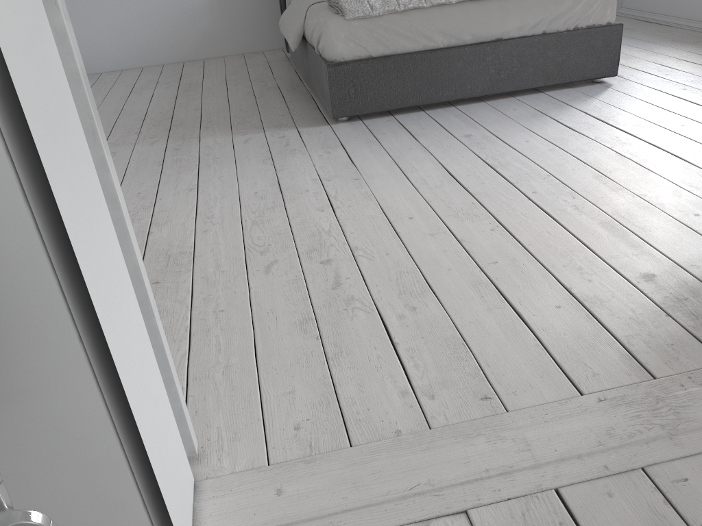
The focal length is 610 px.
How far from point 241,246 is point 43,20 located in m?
1.35

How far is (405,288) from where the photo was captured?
1.77 meters

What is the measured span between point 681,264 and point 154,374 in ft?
4.85

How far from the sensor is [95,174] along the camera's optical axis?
893mm

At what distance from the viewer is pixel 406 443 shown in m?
1.25

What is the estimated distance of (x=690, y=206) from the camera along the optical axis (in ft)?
6.73

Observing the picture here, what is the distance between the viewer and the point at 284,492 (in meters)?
1.17

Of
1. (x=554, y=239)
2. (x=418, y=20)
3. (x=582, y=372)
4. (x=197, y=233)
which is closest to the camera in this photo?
(x=582, y=372)

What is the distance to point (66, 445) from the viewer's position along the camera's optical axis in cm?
85

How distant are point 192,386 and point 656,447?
102 cm

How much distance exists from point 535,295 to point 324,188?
1.10 m

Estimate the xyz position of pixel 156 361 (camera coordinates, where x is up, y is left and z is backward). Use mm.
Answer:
(-179, 343, -1073)

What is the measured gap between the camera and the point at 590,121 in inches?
115

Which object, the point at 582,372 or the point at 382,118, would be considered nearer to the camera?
the point at 582,372

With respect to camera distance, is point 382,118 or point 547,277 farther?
point 382,118

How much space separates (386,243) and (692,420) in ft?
3.45

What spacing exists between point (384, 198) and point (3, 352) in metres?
1.72

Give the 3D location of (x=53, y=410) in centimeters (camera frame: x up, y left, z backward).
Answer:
(-20, 40, -82)

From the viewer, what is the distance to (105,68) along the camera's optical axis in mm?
5217

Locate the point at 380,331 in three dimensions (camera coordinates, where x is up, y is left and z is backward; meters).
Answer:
(-0.19, -0.08, -1.60)

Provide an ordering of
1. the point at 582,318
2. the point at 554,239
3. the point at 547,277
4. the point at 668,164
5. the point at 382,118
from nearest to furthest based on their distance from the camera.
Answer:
1. the point at 582,318
2. the point at 547,277
3. the point at 554,239
4. the point at 668,164
5. the point at 382,118

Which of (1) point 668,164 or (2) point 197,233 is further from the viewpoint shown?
(1) point 668,164

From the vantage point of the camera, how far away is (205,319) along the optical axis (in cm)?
173
